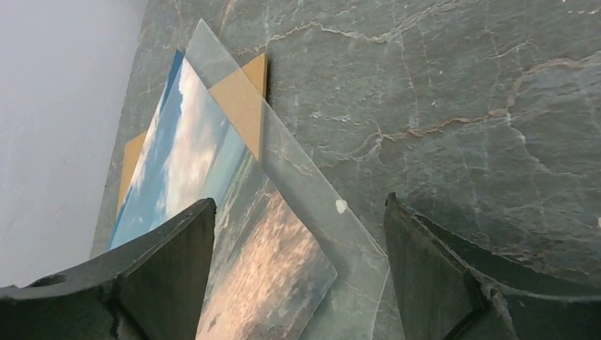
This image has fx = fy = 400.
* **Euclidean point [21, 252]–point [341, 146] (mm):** 599
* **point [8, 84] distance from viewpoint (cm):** 52
